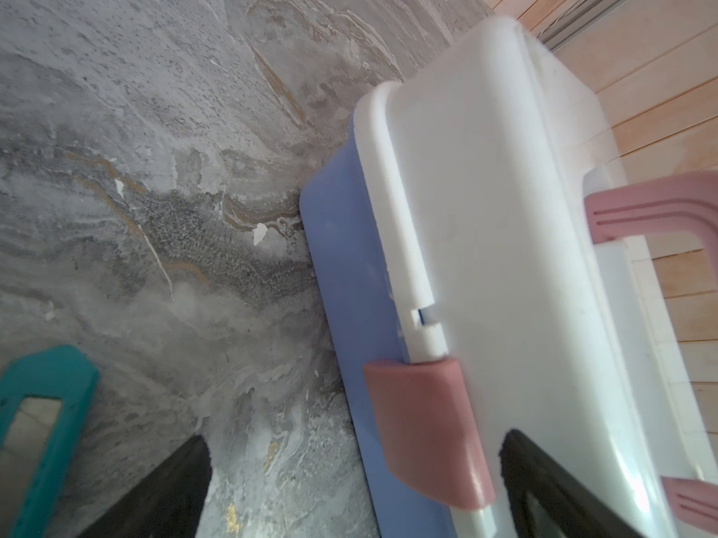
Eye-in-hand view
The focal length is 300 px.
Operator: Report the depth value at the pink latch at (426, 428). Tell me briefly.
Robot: It's about 11.6 centimeters away.
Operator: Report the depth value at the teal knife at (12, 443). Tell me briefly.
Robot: It's about 9.2 centimeters away.
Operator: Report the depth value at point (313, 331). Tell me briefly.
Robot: It's about 17.4 centimeters away.
